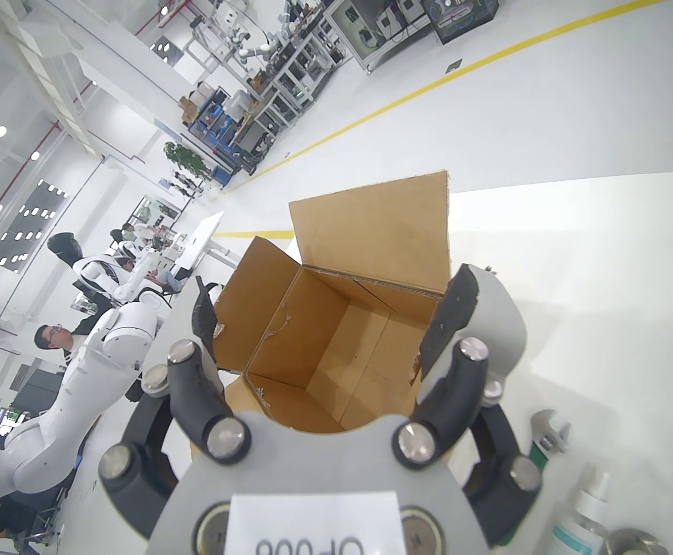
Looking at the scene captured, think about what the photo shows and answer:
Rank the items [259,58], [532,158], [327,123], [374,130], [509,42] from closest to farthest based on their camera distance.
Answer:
[532,158] < [509,42] < [374,130] < [327,123] < [259,58]

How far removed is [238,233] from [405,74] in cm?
281.4

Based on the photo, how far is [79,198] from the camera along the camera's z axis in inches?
221.22

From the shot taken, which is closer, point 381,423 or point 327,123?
point 381,423

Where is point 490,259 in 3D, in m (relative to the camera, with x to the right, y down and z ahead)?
(0.263, -0.009, 0.398)

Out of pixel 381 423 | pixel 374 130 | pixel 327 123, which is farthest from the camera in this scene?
pixel 327 123

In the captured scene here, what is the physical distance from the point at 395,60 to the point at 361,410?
372.7 cm

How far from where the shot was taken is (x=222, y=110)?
493.3 centimetres

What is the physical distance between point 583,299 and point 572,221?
0.395ft

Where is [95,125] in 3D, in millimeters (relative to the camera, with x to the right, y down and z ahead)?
(-5404, -3252, 5448)

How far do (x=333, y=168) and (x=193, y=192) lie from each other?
16.184ft

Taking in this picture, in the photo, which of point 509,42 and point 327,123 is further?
point 327,123

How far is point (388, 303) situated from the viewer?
15.85 inches

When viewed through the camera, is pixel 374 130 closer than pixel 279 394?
No

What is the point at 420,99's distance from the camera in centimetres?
205.0

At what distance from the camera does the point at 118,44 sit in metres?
4.07

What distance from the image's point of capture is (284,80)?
447.5 cm

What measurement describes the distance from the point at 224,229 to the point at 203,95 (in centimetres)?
284.5

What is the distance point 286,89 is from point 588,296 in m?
5.45

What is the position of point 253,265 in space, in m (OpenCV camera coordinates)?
(-0.126, 0.000, 0.424)

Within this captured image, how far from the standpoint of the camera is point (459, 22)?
2.00 meters

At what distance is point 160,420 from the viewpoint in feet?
0.24

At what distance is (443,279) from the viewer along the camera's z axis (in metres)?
0.25
